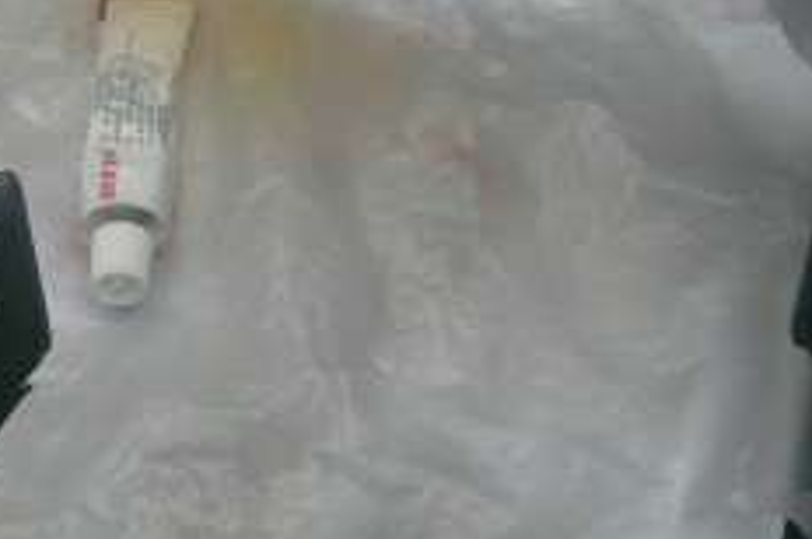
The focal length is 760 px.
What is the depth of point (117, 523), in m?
0.157
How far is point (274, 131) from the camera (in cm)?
22.3
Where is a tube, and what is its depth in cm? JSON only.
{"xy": [131, 141], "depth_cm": 20.6}
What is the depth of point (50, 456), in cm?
16.3
